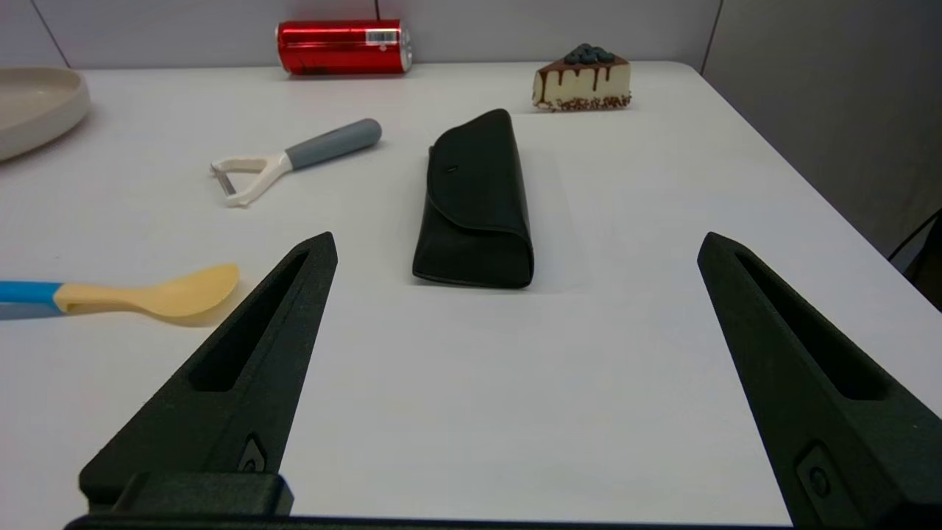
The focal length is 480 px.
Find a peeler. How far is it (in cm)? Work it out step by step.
Location: (358, 135)
Opposite edges: (221, 186), (377, 141)
Span in the image = √((377 − 221)² + (186 − 141)²) = 162 px
Physical span ≈ 13.1 cm
Distance from the camera = focal length × physical span ÷ span in the image = 480 × 13.1 ÷ 162 = 38.8 cm
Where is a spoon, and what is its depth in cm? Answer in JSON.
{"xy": [174, 299], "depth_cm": 26.1}
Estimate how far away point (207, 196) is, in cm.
36.2
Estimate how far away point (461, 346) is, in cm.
23.9
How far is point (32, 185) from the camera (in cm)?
37.8
